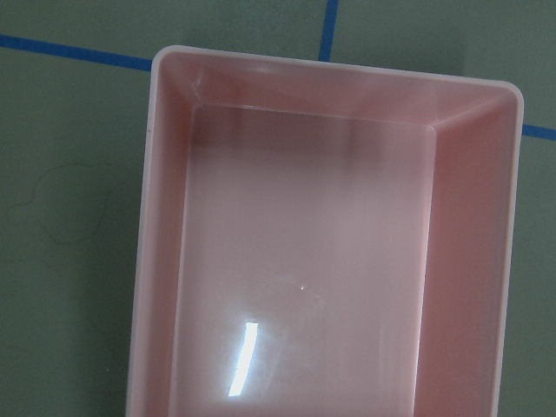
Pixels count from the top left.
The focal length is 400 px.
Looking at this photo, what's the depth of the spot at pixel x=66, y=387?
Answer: 34.9 cm
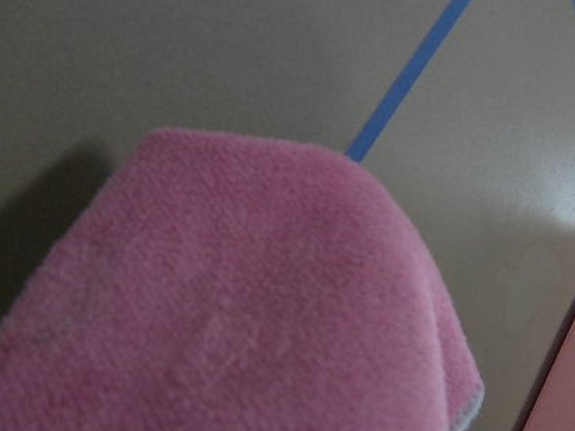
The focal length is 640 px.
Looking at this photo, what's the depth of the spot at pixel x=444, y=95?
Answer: 28.1 cm
